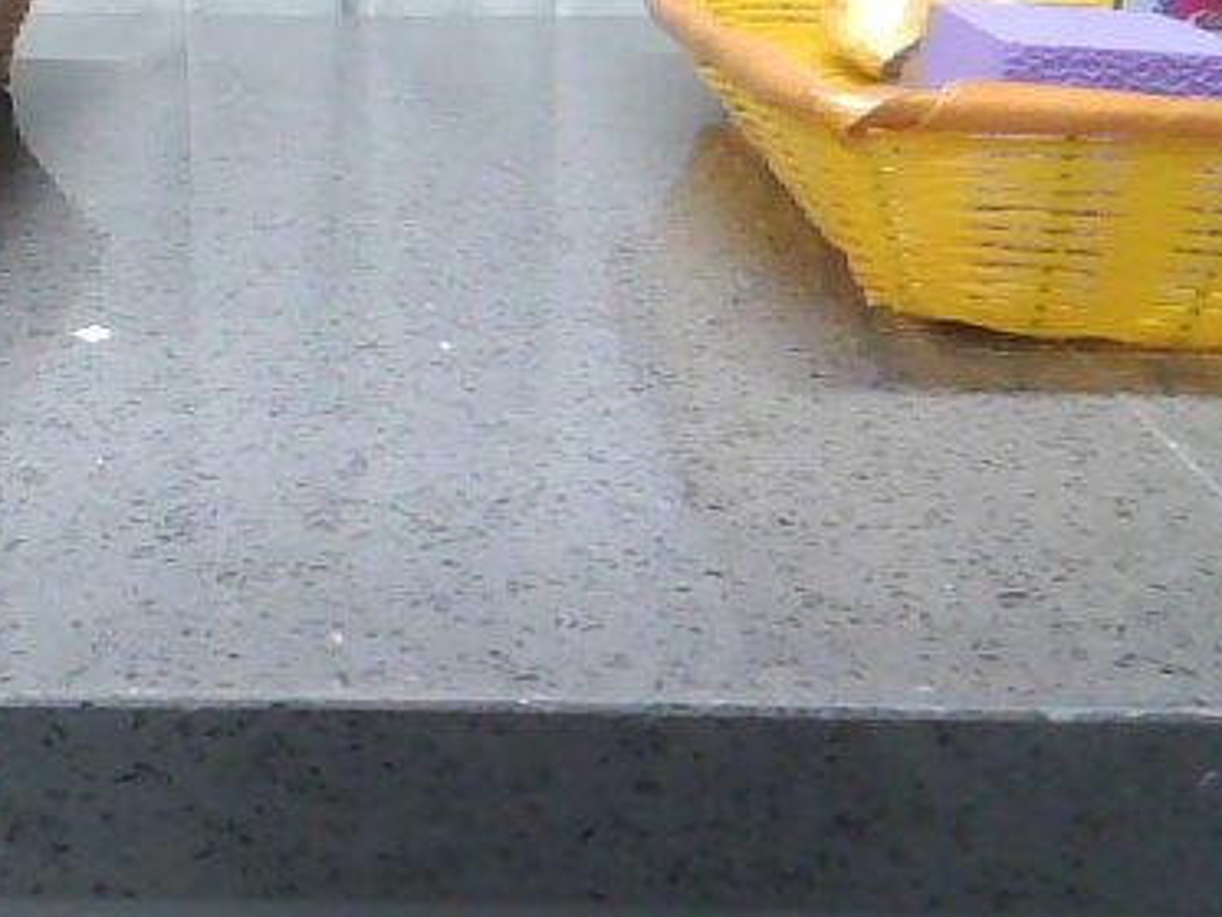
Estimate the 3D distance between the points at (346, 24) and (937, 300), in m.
0.54
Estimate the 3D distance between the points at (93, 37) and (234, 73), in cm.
7.6
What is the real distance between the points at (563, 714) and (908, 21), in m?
0.41
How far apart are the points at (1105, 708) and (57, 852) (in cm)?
16.7
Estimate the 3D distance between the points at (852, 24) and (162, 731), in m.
0.44
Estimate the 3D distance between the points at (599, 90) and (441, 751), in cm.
65.0
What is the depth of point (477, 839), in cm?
25.9
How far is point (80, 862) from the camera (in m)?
0.26
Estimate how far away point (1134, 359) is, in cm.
38.0
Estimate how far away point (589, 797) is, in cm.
25.5
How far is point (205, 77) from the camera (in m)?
0.85
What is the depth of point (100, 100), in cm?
85.7
